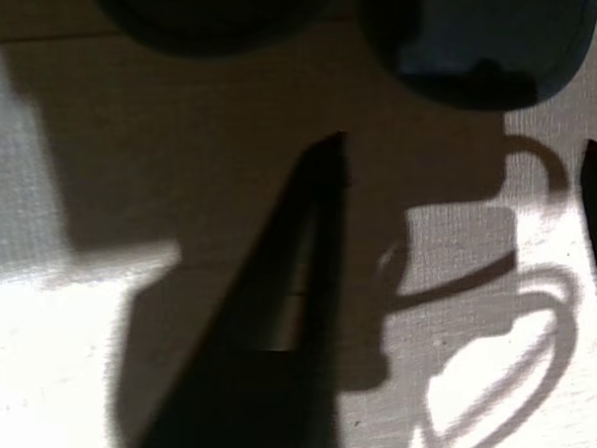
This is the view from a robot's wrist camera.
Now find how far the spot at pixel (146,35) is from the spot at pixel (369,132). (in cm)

Best guess: 7.6 cm.

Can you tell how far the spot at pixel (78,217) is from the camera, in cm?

I'd estimate 21.9 cm.

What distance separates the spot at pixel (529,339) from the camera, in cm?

About 25.1 cm from the camera.

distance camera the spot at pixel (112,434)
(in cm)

I'd estimate 24.4 cm.

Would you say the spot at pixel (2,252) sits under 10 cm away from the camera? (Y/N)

N.

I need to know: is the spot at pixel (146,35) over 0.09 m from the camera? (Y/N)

Y.

